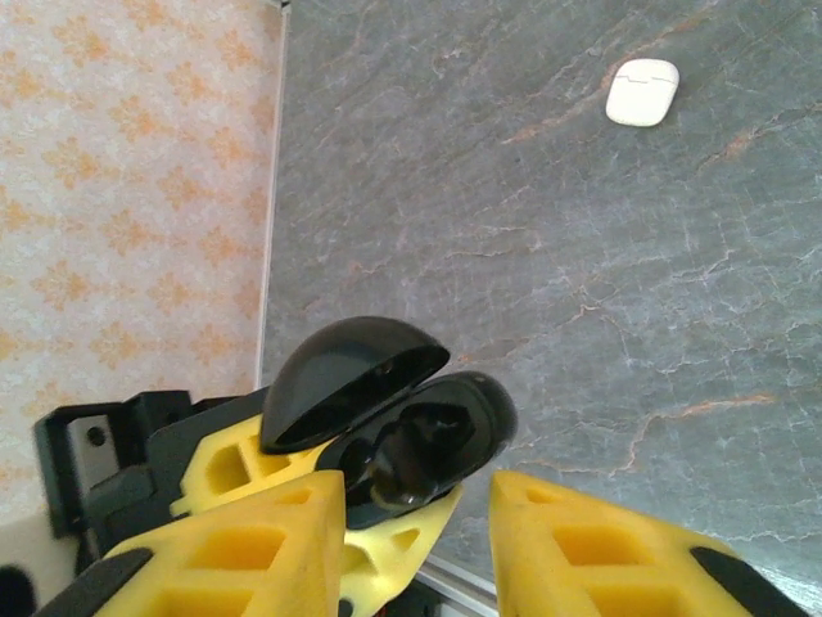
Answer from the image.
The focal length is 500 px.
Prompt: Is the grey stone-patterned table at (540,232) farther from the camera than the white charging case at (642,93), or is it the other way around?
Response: the grey stone-patterned table

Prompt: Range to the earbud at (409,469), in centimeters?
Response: 10.2 cm

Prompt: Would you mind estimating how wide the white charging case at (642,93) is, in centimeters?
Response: 4.6 cm

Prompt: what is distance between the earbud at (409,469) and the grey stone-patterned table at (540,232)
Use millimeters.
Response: 353 mm

